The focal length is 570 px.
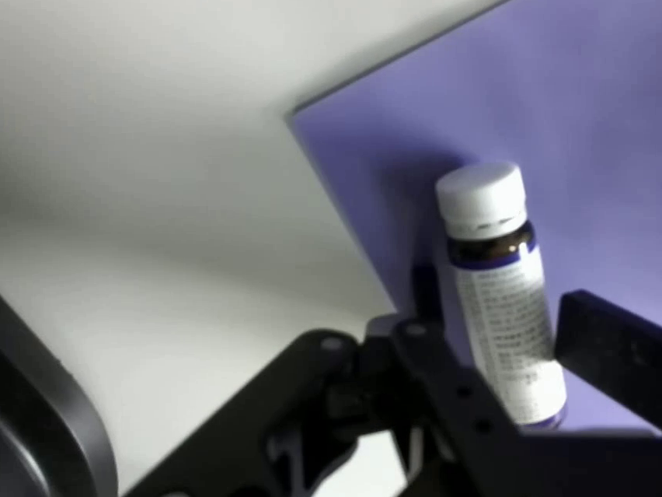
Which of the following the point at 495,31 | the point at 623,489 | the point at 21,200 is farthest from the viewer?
the point at 21,200

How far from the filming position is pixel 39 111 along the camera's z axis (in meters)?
0.15

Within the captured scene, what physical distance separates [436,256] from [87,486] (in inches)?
5.15

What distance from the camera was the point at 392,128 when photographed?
0.15 meters

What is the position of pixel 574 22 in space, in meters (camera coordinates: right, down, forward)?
(0.062, -0.057, 0.138)

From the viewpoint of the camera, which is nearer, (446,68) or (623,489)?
(623,489)

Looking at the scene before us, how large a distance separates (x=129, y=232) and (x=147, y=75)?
43 mm

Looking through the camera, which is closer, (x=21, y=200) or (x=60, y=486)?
(x=21, y=200)

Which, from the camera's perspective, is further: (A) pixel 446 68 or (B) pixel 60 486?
(B) pixel 60 486

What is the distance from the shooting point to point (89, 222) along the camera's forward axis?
16.2 cm

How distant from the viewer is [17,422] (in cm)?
18.2

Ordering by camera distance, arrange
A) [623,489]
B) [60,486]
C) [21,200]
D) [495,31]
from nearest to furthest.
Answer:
1. [623,489]
2. [495,31]
3. [21,200]
4. [60,486]

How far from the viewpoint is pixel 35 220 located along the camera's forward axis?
162 mm

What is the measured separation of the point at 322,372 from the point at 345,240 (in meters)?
0.06

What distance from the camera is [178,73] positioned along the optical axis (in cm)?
14.7

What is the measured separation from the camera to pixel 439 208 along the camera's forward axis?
0.16m

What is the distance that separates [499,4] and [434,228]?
61 mm

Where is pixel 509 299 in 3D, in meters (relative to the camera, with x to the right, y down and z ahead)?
(0.047, 0.014, 0.146)

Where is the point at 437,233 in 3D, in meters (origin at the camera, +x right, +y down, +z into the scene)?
(0.031, -0.004, 0.162)

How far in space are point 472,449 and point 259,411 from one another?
3.8cm

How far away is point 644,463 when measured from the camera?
85 mm

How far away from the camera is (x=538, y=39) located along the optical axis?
0.14 meters

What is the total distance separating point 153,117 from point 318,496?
135mm
